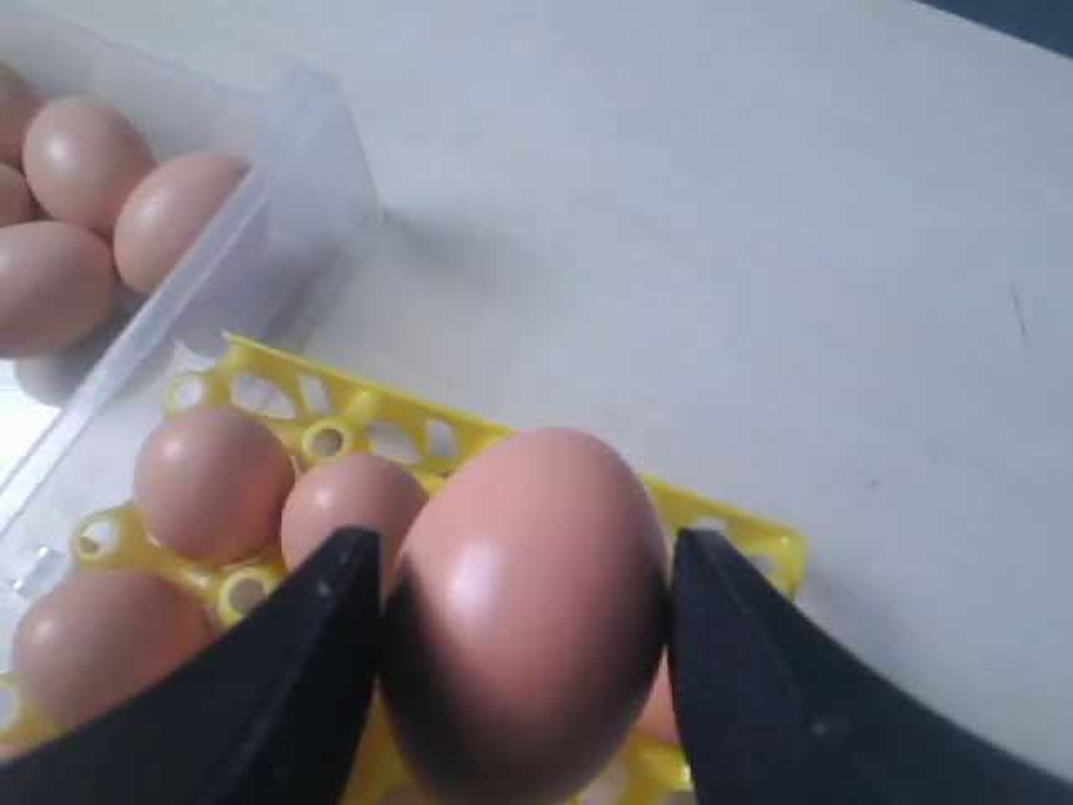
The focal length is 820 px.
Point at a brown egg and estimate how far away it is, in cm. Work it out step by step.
Position in the image: (530, 614)
Opposite edges: (383, 616), (668, 616)
Span in the image = 668 - 383 = 285 px
Physical span: about 3.9 cm
Depth = focal length * physical span / span in the image = 820 * 3.9 / 285 = 11.2 cm
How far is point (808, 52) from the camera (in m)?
0.378
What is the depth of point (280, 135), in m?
0.269
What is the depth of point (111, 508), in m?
0.262
